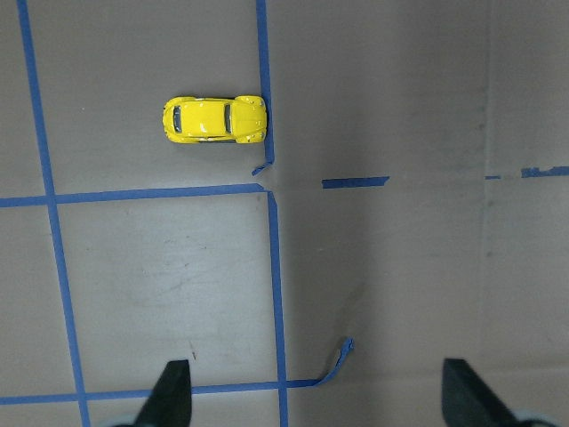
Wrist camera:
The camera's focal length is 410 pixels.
* **the car at (192, 120) measured length:** 11 cm
* **object width the car at (192, 120):** 4 cm
* **camera range to the car at (192, 120):** 41 cm
